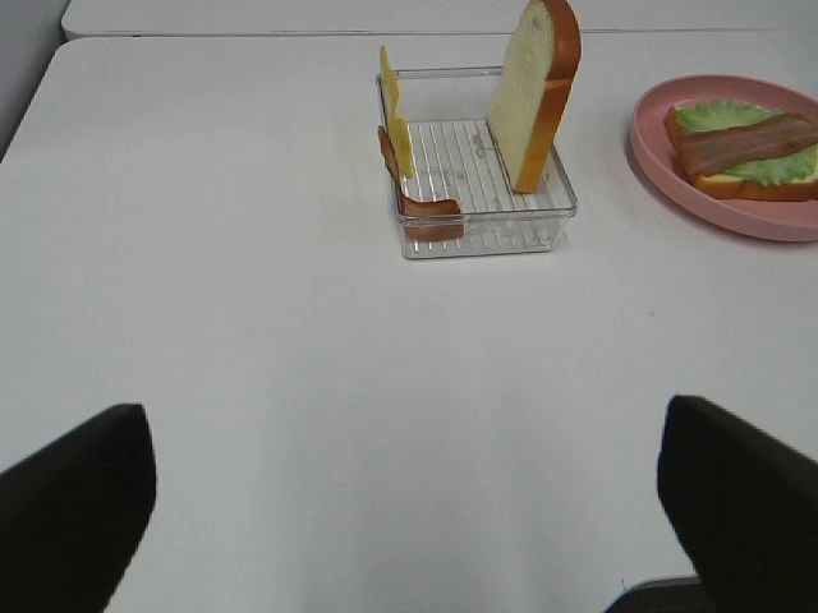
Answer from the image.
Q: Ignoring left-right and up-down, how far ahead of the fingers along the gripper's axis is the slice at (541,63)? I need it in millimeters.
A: 391 mm
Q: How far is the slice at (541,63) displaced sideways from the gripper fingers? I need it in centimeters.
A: 10.5 cm to the right
